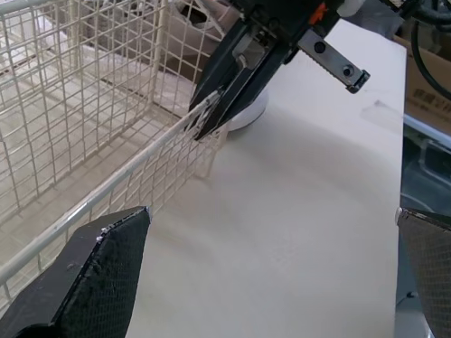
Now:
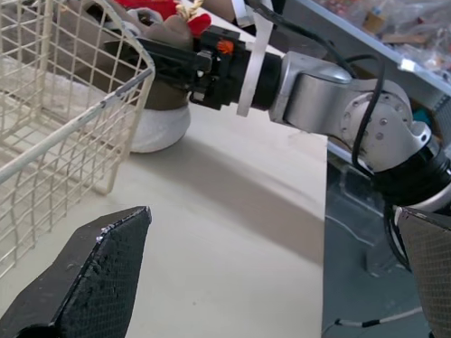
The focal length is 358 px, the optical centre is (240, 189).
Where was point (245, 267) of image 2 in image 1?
[325, 235]
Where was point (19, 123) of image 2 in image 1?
[136, 117]
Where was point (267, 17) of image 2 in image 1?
moved
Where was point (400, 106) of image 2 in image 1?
moved
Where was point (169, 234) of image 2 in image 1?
[258, 206]
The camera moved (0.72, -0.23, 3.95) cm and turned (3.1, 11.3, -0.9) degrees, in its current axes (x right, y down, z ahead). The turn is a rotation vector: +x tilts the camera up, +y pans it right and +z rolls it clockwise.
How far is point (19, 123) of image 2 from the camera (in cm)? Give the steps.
Same point in image 1: (136, 117)
Lens distortion: small
With the camera's turn undone = (136, 117) rotated by (-3.1, -11.3, 0.9) degrees = (56, 130)
Parallax in x = 56 - 19 = 37 px
Pixels from centre = 56 - 240 = -184 px
Depth = (focal length · move right - pixels from centre · move ahead) / parallax = (358 · 0.72 - (-184) · 3.95) / 37 = (257.76 - (-726.8)) / 37 = 984.56 / 37 = 26.6 cm
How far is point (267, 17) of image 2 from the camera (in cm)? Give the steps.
Same point in image 1: it moved, so can't triangulate
Estimated depth ≈ 25.6 cm
